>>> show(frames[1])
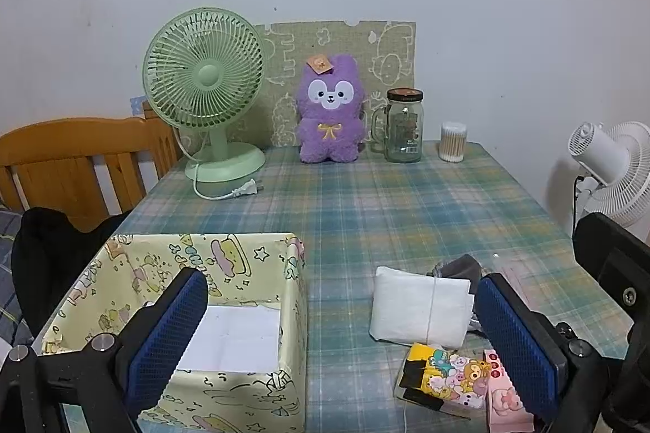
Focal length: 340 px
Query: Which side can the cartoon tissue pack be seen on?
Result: right
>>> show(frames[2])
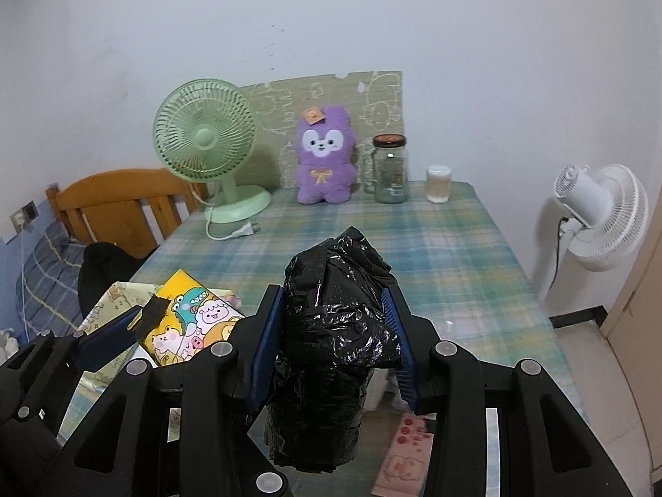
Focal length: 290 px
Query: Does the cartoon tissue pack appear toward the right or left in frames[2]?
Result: left
